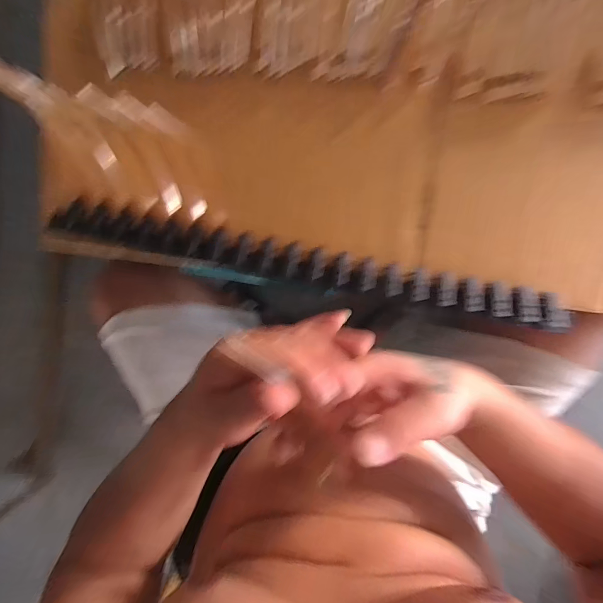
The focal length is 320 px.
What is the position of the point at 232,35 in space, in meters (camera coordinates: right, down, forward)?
(-0.074, -0.286, 0.343)

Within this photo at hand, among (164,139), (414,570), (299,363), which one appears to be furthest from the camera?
(164,139)

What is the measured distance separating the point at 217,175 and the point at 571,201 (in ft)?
1.224

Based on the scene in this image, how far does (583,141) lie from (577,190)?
4.9cm

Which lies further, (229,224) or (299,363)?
(229,224)

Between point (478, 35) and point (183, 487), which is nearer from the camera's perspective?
point (183, 487)

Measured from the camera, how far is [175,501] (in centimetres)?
27.8

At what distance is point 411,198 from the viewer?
359 mm

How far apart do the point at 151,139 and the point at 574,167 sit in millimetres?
423

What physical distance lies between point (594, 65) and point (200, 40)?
402 millimetres

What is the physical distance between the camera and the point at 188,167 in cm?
32.4

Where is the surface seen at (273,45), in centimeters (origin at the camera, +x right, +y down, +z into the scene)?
(-3.0, -27.2, 34.0)

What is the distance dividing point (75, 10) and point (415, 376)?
0.522 m

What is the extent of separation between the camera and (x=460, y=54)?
327 mm

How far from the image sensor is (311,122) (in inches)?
13.81

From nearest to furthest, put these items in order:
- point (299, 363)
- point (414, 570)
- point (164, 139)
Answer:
point (299, 363)
point (414, 570)
point (164, 139)

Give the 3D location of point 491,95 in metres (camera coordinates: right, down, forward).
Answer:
(0.194, -0.211, 0.326)

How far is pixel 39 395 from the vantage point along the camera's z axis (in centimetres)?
83.9

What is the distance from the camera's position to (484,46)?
32.2cm

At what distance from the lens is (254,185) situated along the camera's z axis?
35.1 cm

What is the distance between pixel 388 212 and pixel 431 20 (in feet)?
0.640

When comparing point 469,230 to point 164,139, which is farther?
point 469,230

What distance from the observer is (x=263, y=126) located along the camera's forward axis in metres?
0.342
